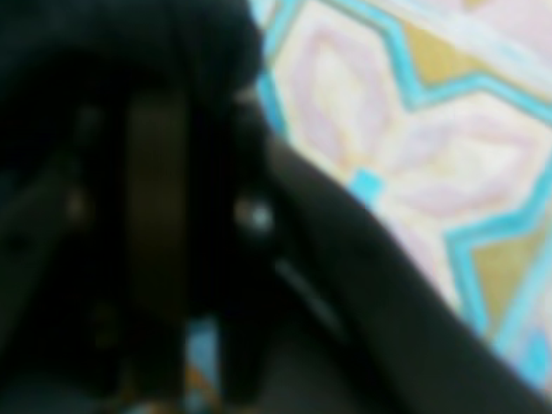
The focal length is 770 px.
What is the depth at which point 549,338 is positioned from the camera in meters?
0.180

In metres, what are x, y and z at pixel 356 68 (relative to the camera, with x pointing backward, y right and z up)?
(-0.183, 0.018, 0.033)

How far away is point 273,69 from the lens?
18.4 centimetres

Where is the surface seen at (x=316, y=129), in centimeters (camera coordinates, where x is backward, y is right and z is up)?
(-18.3, 0.9, 1.8)

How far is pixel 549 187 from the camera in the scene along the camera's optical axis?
0.180 m

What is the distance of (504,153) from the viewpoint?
0.181 meters

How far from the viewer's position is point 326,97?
183 mm

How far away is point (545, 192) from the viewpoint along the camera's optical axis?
0.591 feet

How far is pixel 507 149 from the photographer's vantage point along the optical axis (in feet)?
0.593

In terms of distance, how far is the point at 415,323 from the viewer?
74mm

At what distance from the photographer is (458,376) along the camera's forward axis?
6.8 centimetres
